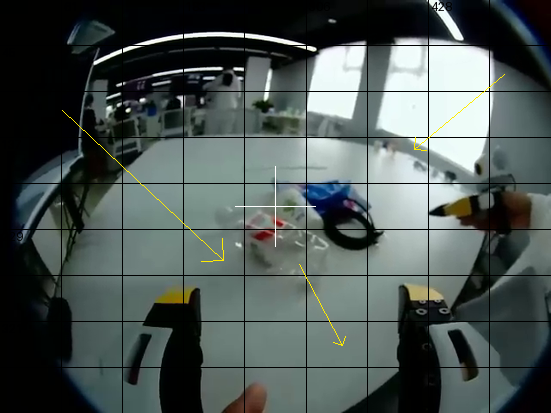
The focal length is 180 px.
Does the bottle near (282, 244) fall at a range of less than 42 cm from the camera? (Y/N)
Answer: Y
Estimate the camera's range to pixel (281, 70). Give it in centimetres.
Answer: That's 455.8 cm.
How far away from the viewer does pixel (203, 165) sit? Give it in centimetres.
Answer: Looks like 51.7 cm.
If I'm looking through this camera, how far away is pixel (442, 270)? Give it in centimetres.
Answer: Maybe 26.5 cm.
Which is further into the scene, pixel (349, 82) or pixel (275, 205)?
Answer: I'd go with pixel (349, 82).
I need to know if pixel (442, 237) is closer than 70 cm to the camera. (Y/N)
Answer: Y
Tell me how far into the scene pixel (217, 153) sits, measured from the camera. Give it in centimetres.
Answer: 63.8 cm, roughly.
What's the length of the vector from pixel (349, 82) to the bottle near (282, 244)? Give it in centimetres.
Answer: Looks like 376.0 cm.
